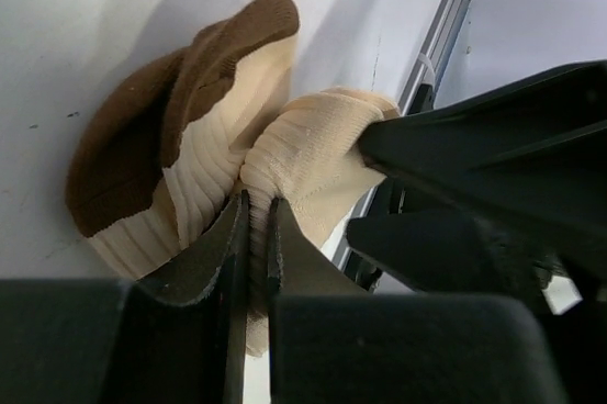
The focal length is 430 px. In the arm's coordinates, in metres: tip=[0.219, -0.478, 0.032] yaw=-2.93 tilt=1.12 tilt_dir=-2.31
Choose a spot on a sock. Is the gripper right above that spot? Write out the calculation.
Sock: at (160, 154)
Going straight down, the gripper lands at: (212, 191)
Offset right in the image ≈ -0.032 m
Offset up in the image ≈ 0.026 m
Image right, in the arm's axes = (cos(yaw), sin(yaw)) = (cos(-2.93), sin(-2.93)) = (-0.978, -0.210)
Image up, in the arm's axes = (-sin(yaw), cos(yaw)) = (0.210, -0.978)
Move = offset right · image right + offset up · image up = -0.032 · (-0.978, -0.210) + 0.026 · (0.210, -0.978) = (0.037, -0.019) m
Target = tip + move = (0.219, -0.478) + (0.037, -0.019) = (0.256, -0.497) m
Distance to move = √(0.037² + (-0.019)²) = 0.042 m
Lined up (within 0.02 m)? 0.042 ≥ 0.02, so no
